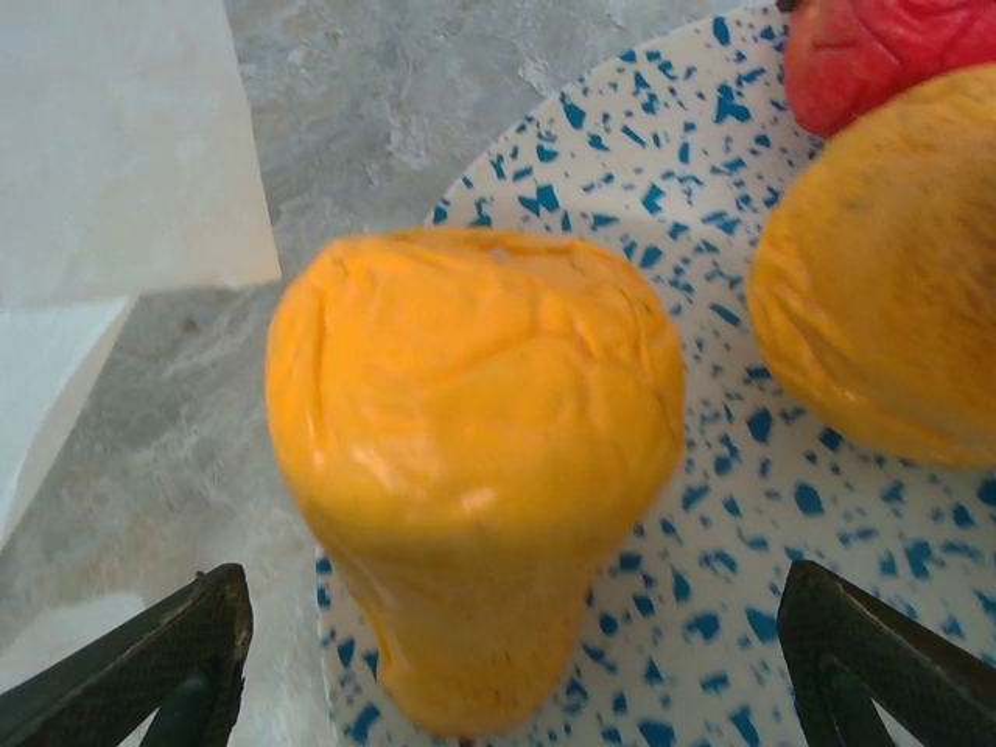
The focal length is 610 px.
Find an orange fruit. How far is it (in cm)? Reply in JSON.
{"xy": [467, 483], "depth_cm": 7.0}
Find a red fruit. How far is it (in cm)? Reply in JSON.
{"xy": [887, 55], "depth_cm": 10.7}
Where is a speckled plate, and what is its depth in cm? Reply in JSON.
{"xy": [701, 187], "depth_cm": 14.7}
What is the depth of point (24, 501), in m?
0.151
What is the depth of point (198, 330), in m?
0.159
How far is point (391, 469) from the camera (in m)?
0.071
